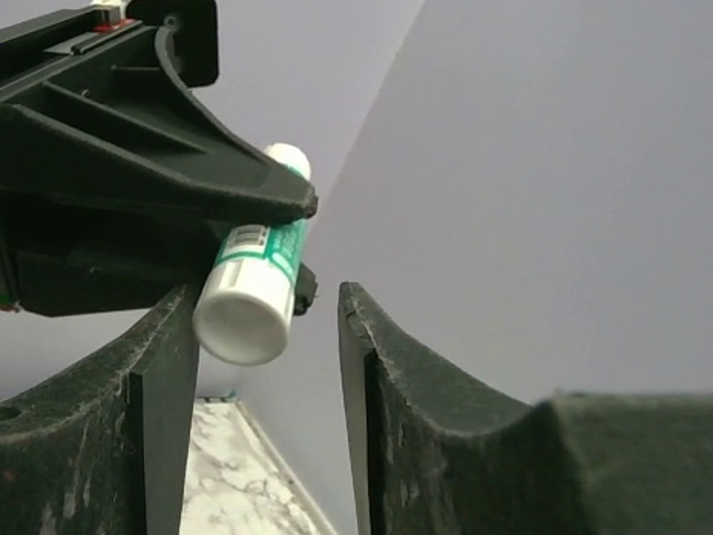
(1) What is the distance that the fingertips are from the glue stick seen at (243, 315)?
1) 1.1in
2) 2.1in
Solution: 1)
